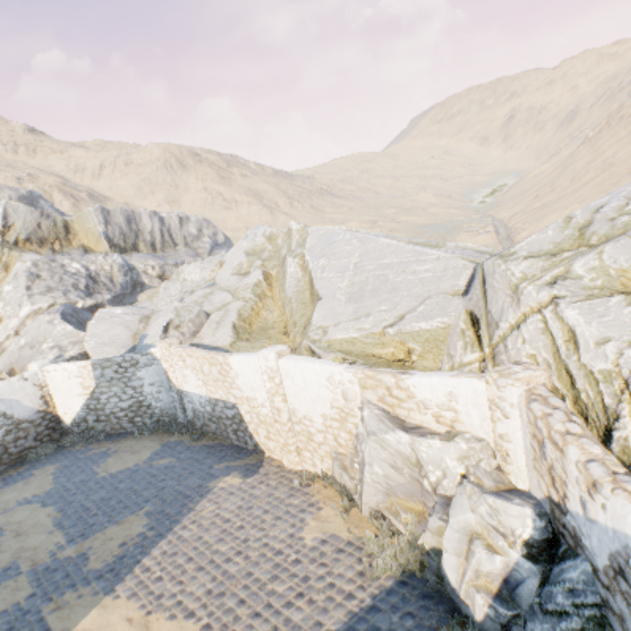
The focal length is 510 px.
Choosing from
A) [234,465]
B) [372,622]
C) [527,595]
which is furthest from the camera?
[234,465]

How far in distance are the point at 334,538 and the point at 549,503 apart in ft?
14.7

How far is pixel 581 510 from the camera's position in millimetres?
5789

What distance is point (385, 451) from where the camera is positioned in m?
9.65

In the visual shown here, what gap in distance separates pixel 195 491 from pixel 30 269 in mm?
22728

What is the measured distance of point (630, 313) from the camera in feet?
25.9

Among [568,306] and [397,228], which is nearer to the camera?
[568,306]

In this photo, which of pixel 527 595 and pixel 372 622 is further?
pixel 372 622

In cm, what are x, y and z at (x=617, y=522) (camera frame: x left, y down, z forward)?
(-287, 200, 489)

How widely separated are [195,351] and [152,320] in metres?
6.98

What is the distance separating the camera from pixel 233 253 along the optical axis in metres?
28.7

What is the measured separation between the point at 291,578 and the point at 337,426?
11.4ft

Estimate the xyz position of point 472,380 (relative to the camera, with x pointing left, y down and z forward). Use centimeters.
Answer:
(-256, 110, 845)

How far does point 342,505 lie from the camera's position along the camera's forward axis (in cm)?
1078

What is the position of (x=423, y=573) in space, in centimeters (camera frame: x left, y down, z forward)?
(-176, 429, 824)

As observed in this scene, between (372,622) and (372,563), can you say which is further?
(372,563)

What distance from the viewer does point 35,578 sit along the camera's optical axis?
10.5 m

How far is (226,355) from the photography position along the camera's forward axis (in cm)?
1461

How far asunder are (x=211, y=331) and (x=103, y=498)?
7997 millimetres

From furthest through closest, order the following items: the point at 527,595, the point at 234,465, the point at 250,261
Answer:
the point at 250,261 → the point at 234,465 → the point at 527,595

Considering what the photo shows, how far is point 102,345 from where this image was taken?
20974mm

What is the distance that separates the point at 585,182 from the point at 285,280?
54.9 m

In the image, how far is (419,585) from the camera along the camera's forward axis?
8.19m
